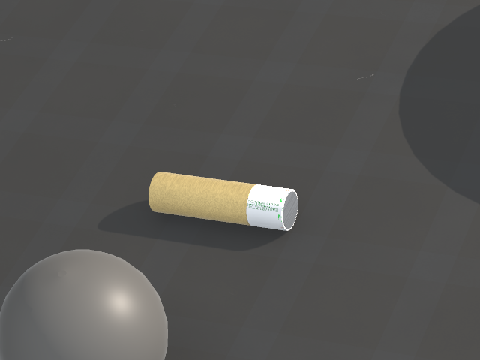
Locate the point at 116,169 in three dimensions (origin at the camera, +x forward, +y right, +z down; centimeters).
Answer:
(77.6, -5.8, -0.5)

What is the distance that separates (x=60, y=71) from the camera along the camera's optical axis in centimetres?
84.6

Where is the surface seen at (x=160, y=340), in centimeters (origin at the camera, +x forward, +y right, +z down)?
(63.4, -3.0, 6.1)

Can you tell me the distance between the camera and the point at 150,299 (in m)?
0.634

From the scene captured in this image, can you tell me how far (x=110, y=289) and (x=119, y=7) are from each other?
29.3 centimetres

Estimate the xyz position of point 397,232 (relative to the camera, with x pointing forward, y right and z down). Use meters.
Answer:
(0.709, 0.068, 0.023)

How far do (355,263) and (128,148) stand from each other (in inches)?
5.65

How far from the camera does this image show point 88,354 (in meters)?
0.614

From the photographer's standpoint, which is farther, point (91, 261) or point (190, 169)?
point (190, 169)

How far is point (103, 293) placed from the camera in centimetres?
62.0

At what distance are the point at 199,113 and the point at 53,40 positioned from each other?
11.3 cm

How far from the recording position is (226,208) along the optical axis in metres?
0.720

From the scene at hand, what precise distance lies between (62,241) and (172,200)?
0.179ft

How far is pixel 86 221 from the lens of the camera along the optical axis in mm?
751

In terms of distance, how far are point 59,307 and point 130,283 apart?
0.030m

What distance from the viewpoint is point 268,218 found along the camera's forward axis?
714mm

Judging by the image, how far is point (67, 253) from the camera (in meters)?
0.638

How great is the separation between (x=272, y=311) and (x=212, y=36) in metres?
0.207

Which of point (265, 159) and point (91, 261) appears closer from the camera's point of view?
point (91, 261)

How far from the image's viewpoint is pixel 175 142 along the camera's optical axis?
784mm

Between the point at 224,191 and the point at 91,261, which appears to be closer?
the point at 91,261
